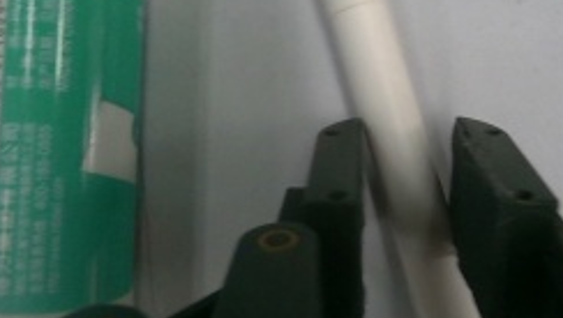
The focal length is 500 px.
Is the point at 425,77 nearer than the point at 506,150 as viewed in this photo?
No

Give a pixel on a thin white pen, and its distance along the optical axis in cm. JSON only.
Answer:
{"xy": [358, 5], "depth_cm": 10.7}

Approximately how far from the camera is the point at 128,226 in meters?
0.099

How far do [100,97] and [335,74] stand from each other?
47mm

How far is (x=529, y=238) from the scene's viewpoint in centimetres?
6.6

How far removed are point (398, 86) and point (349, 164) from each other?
31 mm

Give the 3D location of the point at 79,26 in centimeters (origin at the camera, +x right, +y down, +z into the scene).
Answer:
(-3.3, -2.2, 8.9)

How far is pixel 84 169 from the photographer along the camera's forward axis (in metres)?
0.091

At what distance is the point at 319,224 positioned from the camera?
71 mm

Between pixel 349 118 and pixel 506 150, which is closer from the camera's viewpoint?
pixel 506 150

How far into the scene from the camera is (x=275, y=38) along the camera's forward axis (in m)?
0.111

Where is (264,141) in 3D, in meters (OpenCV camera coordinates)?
(-0.003, -0.004, 0.112)

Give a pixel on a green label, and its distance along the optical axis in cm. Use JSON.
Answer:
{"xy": [61, 123], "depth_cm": 8.9}

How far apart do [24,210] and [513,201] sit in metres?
0.076

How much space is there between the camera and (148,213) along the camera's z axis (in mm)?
114

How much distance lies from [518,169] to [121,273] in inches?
2.83

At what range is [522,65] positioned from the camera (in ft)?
0.353

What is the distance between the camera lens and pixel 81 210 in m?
0.091
